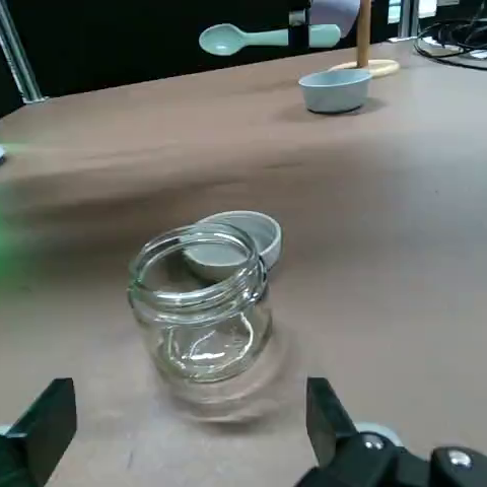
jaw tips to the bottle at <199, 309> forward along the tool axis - 0.063 m
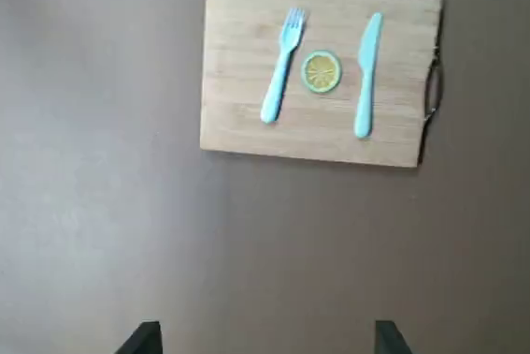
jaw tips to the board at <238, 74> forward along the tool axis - 0.389 m
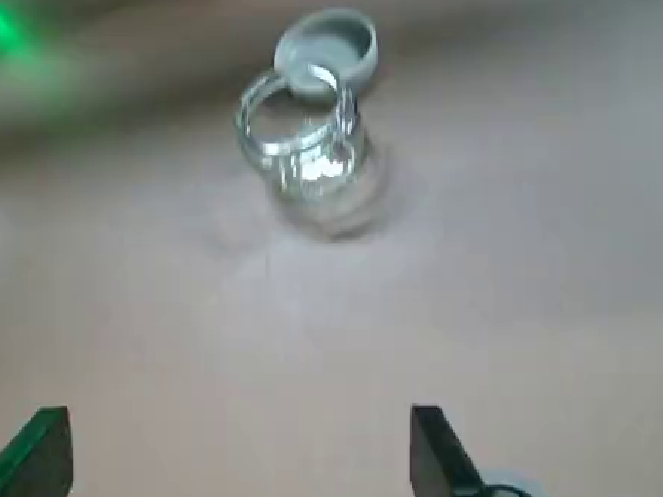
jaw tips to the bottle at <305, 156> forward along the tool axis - 0.238 m
